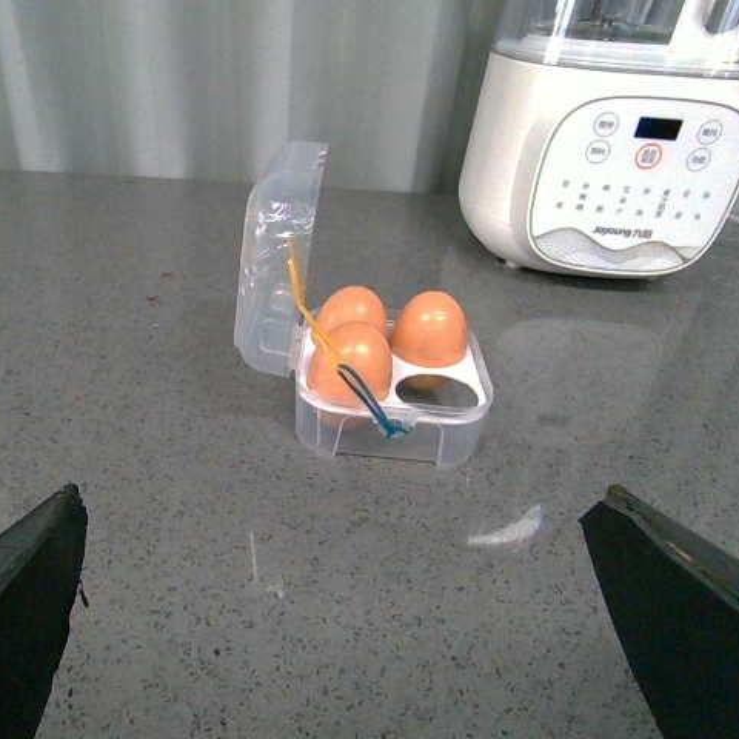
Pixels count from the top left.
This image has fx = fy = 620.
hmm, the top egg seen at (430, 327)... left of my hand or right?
right
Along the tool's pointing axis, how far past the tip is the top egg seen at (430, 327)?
approx. 0.222 metres
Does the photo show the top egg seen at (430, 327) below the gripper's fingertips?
no
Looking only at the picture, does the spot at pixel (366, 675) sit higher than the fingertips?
no
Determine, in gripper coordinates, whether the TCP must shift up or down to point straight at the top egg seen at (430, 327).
down
